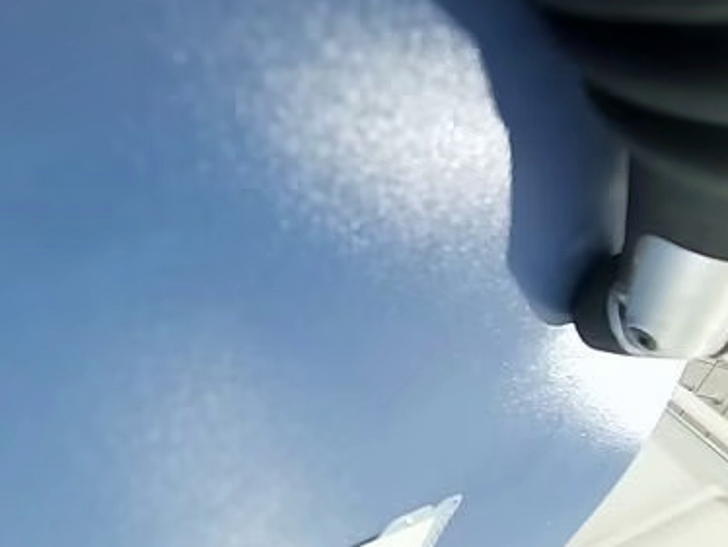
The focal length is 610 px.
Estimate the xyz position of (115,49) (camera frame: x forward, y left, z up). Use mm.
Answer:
(44, 17, 16)

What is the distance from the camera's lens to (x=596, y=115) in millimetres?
72

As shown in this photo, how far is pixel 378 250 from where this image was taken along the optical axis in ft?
0.21

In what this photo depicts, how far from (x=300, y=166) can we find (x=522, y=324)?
4.3cm

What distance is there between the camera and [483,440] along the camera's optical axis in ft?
0.30

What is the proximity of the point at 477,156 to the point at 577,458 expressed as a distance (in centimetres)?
6.6

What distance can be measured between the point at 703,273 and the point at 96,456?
0.07m

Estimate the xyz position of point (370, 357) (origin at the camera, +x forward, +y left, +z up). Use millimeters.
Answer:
(70, -1, -10)

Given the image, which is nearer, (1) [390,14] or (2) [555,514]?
(1) [390,14]

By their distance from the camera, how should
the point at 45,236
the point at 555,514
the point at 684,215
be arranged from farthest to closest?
1. the point at 555,514
2. the point at 684,215
3. the point at 45,236

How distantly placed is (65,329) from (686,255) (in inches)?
2.65

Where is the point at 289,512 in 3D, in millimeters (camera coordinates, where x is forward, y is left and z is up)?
(76, 9, -30)

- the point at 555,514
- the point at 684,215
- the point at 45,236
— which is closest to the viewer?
the point at 45,236

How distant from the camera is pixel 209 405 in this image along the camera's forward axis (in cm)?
6.2

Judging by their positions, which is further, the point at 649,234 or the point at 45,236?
the point at 649,234

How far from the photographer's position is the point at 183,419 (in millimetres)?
61

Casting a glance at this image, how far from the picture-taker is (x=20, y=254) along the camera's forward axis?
1.82 inches

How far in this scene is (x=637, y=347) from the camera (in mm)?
84

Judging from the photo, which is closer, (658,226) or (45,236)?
(45,236)

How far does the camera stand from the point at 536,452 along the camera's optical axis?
99mm

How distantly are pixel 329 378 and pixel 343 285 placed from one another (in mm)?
12

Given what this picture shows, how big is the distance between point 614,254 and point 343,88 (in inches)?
2.00

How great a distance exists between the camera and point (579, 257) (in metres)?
0.08
